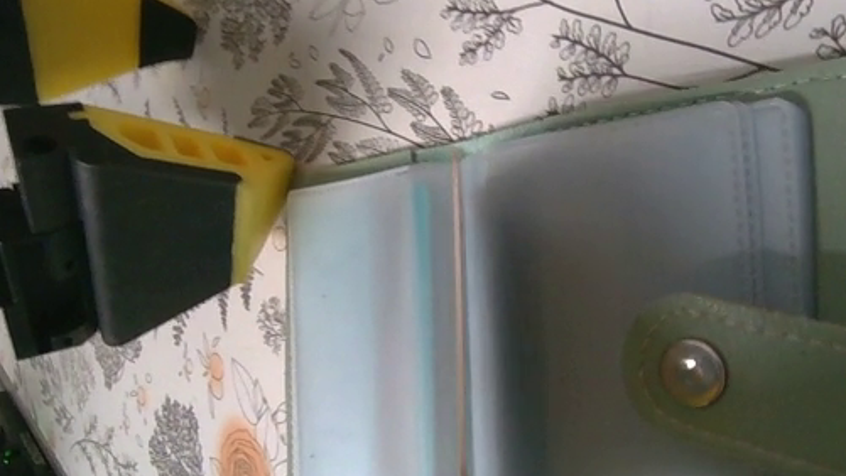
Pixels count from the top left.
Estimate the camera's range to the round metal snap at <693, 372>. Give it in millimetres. The distance between the lens and the round metal snap at <693, 372> is 106 millimetres.
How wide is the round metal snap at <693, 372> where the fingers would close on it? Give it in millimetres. The real-world width of the round metal snap at <693, 372> is close to 11 millimetres.
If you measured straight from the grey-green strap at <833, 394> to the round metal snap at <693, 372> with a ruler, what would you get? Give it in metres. The round metal snap at <693, 372> lies at a distance from the grey-green strap at <833, 394> of about 0.021 metres.
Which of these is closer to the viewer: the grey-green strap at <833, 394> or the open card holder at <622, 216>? Between the grey-green strap at <833, 394> and the open card holder at <622, 216>, the one closer to the camera is the grey-green strap.
